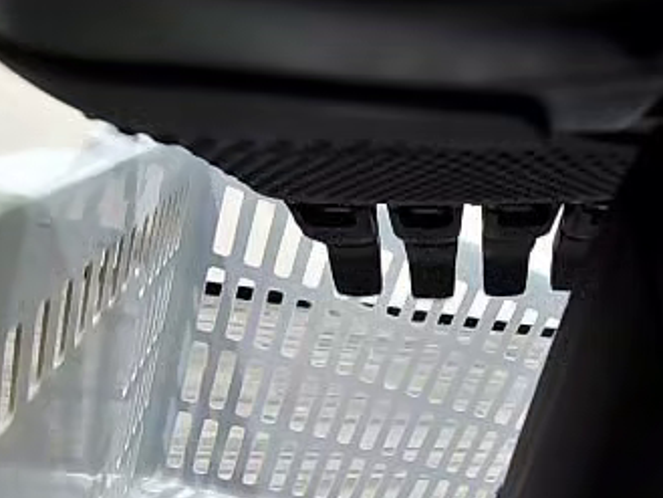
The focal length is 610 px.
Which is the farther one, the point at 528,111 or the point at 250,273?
the point at 250,273

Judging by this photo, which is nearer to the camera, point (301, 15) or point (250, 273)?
point (301, 15)

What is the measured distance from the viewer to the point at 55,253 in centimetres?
15.2

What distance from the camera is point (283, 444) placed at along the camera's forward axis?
335 mm

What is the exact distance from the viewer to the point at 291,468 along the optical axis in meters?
0.339

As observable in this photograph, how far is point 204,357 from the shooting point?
0.326m

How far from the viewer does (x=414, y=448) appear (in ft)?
1.073

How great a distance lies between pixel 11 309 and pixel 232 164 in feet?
0.249

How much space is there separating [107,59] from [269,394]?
0.282 meters

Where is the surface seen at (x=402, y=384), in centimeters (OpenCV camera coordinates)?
(3.6, 7.1, 31.7)

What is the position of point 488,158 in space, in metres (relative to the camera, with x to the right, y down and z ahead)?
(0.018, -0.010, 0.069)

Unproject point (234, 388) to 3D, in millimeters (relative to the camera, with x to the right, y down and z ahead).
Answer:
(-50, 73, 329)

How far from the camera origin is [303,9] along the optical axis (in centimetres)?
5.3

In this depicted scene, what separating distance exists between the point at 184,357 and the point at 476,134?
28.5cm

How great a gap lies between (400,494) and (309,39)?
325 mm

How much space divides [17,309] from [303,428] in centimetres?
21.6

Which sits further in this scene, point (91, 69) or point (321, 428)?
point (321, 428)

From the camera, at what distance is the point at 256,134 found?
7.1 centimetres

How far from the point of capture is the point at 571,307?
0.066 m

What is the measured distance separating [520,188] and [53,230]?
10.7cm

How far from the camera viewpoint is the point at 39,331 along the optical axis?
15.5cm
